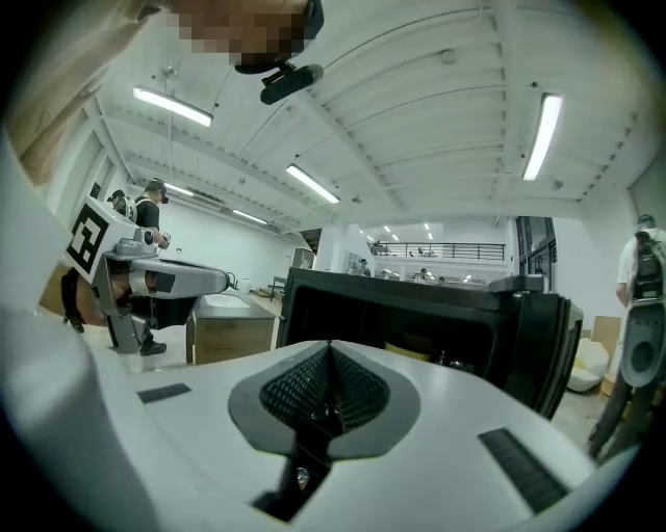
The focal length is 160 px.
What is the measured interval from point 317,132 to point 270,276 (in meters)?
5.093

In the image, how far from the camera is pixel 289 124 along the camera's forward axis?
5.430ft

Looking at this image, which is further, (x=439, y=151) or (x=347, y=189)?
(x=347, y=189)

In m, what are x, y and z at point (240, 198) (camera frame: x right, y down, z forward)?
(-2.693, -1.926, 4.139)

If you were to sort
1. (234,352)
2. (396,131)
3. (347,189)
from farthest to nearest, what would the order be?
(347,189) > (396,131) > (234,352)

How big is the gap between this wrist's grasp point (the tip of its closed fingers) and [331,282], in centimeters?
15.5

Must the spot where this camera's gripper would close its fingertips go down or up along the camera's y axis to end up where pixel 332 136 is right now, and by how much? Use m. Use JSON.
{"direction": "up", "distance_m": 1.583}

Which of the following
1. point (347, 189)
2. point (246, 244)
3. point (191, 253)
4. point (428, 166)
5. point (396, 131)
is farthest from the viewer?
point (246, 244)

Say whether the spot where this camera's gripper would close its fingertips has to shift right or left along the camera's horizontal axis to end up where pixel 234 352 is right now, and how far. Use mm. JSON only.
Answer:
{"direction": "left", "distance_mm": 545}

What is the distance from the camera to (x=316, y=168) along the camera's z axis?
2.569 meters

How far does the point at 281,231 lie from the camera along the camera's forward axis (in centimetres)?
557.3

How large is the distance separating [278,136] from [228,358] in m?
2.692

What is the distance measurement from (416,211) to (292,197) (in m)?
2.806

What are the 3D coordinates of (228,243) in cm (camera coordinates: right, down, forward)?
(-362.7, -69.3, 496.9)

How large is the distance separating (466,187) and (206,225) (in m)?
6.946

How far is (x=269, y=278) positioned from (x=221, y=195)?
3314 mm

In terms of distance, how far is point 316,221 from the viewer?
474.3 cm

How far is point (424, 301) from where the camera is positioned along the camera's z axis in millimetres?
171

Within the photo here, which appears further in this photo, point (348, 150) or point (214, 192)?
point (214, 192)

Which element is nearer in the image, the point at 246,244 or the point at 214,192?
the point at 214,192

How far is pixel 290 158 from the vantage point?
2.365 meters

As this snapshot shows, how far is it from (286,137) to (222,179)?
2.434 metres

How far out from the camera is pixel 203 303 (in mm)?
802

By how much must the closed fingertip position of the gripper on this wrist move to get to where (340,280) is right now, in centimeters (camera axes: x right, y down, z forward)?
(2.3, -2.6, 14.2)

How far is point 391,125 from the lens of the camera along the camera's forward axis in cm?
144.7

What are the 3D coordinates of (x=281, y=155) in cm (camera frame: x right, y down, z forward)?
(-84.4, -184.4, 230.8)

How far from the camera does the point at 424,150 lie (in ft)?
5.483
